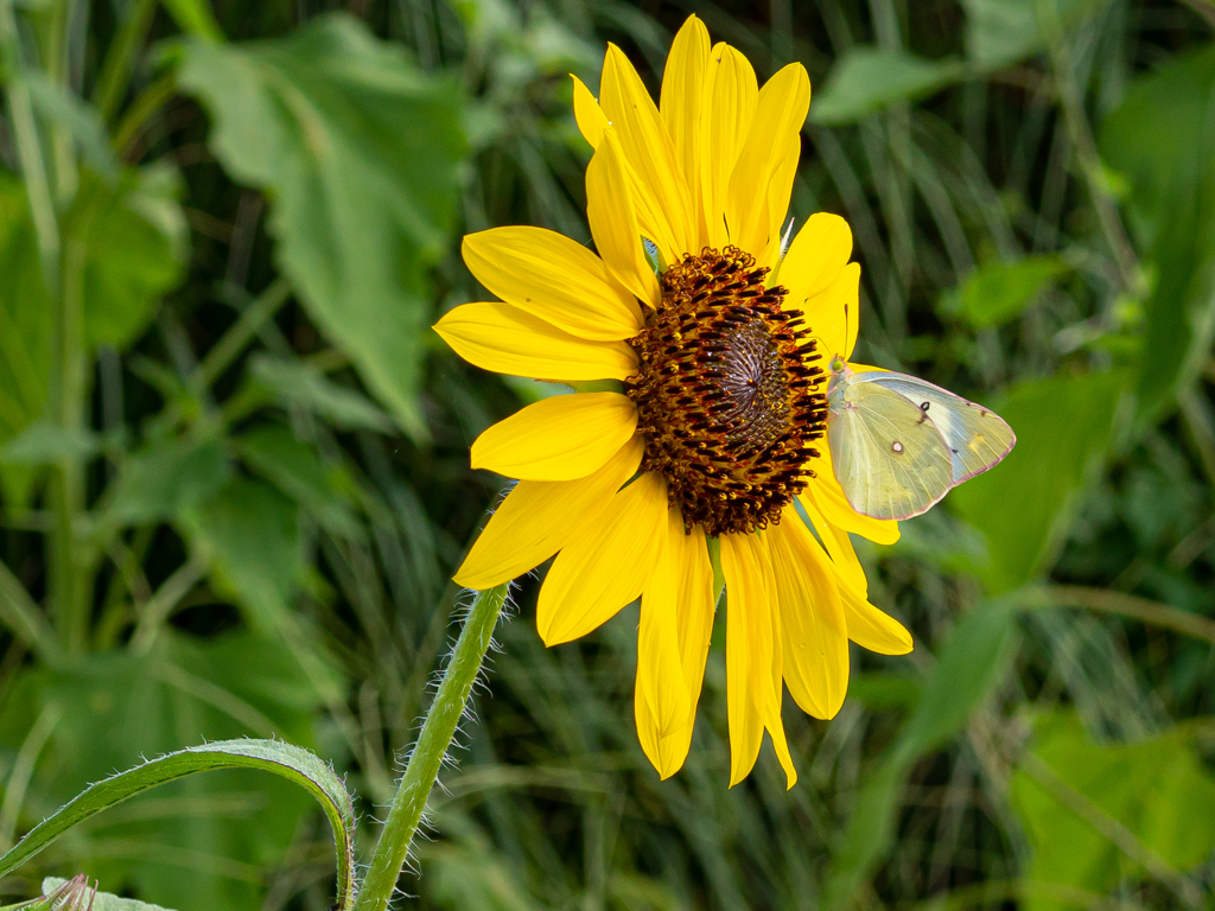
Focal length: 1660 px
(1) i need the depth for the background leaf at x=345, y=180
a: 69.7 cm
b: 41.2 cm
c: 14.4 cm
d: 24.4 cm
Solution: b
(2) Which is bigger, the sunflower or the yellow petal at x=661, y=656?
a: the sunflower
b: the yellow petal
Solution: a
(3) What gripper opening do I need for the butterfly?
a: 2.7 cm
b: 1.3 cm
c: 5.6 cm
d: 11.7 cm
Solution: a
